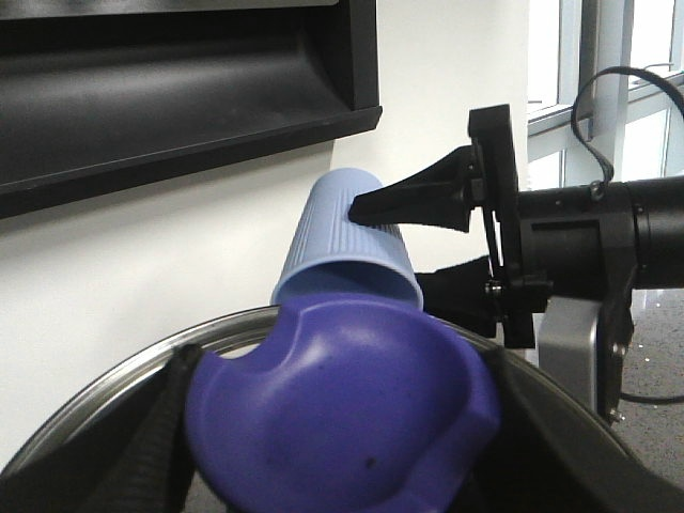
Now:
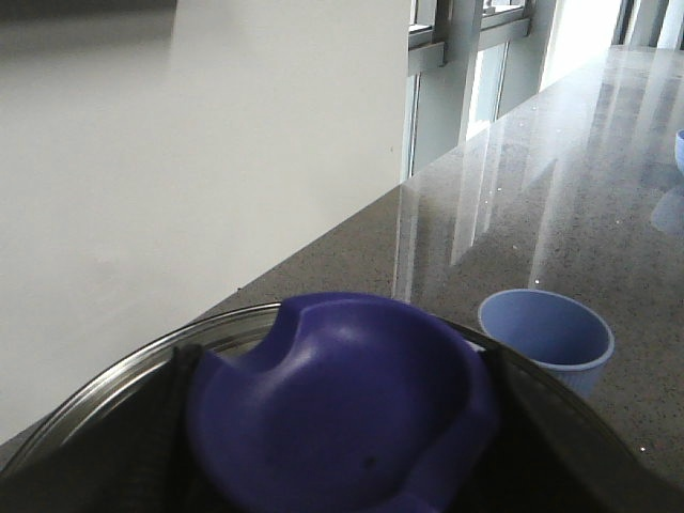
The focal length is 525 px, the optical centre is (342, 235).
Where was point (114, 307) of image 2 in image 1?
hidden
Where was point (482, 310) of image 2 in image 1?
hidden
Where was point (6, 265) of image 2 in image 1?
hidden
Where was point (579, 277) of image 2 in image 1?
out of view
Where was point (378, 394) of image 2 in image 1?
moved
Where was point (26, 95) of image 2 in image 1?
[241, 219]
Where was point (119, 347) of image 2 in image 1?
hidden
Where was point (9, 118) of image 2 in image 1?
[231, 233]
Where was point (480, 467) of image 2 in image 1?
on the gripper
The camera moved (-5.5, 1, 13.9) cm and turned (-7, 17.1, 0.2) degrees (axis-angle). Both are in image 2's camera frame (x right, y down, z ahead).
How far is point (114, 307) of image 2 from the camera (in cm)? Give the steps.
Same point in image 1: hidden, so can't triangulate
Depth ≈ 43.2 cm
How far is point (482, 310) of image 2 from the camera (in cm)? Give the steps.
Same point in image 1: hidden, so can't triangulate
Depth ≈ 36.2 cm
